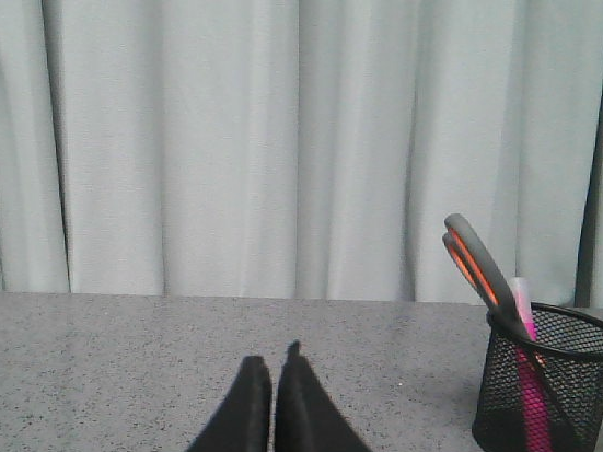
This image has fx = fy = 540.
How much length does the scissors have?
0.096 m.
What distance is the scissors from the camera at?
0.358 m.
